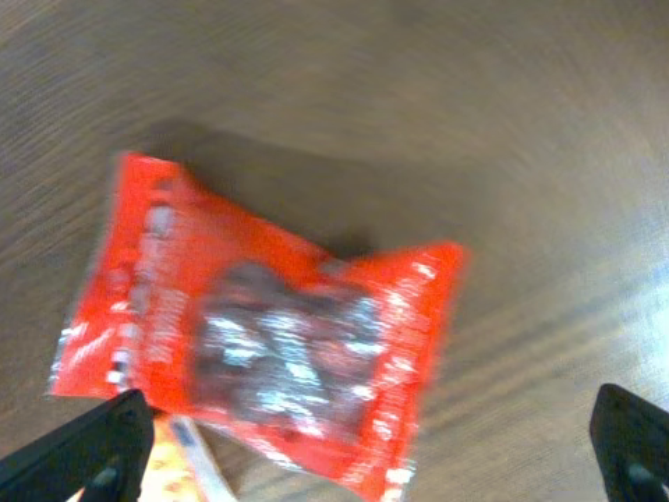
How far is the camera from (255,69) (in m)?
0.219

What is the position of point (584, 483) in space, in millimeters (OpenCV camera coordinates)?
(112, 104, 193)

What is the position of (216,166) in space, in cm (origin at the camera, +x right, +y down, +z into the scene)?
(-5.5, -4.0, 22.1)

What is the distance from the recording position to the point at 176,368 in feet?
0.595

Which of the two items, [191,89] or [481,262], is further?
[191,89]

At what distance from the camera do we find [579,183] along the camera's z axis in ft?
0.640

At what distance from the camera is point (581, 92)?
0.641 ft

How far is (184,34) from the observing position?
0.737ft

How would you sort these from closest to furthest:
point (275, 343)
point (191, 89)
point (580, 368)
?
point (275, 343), point (580, 368), point (191, 89)

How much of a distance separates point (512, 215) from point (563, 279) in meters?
0.037

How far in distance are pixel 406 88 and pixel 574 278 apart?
11.6 centimetres

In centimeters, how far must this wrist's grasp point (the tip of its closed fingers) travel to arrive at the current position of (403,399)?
8.5

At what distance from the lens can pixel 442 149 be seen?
205 millimetres

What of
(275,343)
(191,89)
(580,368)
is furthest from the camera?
(191,89)

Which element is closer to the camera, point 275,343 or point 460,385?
point 275,343

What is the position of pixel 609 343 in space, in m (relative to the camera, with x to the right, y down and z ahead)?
(0.123, 0.042, 0.192)

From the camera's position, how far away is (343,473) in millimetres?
174

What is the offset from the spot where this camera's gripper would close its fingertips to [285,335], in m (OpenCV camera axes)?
(-0.026, -0.002, 0.078)

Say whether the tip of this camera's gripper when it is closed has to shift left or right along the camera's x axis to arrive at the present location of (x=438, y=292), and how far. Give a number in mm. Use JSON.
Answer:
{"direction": "right", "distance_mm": 31}

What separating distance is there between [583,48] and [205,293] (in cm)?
19.6

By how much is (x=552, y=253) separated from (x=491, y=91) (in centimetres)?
7.9

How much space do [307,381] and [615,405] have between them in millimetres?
113

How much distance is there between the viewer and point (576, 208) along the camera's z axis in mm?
195

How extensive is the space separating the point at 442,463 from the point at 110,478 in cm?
15.7

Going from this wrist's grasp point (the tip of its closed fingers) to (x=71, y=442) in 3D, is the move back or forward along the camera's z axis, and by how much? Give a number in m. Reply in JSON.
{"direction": "back", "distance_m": 0.020}

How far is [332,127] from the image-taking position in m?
0.213

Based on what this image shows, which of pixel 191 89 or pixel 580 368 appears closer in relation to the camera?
pixel 580 368
